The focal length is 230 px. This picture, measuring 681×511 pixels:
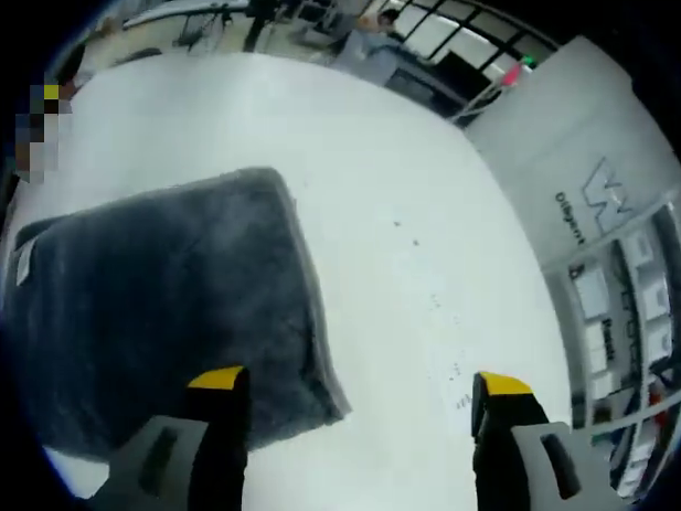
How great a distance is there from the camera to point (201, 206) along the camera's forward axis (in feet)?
0.467

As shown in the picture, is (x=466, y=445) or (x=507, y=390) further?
(x=466, y=445)

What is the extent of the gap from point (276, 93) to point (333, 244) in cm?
28.1

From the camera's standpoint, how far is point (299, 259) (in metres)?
0.156

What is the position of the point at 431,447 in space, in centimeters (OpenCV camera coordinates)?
(8.6, 18.9, 16.1)

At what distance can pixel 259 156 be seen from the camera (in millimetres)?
228

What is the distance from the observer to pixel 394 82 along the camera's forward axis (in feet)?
5.174

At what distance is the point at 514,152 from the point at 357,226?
2.427 metres

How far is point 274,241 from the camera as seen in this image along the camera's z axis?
15.2cm

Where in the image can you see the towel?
[152,323]

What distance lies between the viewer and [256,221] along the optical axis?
150 millimetres

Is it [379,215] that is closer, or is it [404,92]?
[379,215]

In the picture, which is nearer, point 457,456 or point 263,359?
point 263,359

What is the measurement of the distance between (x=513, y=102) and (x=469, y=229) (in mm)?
2352

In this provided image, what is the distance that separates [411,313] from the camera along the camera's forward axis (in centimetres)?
22.4

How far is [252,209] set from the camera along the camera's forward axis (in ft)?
0.496

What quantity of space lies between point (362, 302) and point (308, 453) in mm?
137

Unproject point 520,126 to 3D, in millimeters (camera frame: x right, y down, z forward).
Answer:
(1705, -1303, 1515)
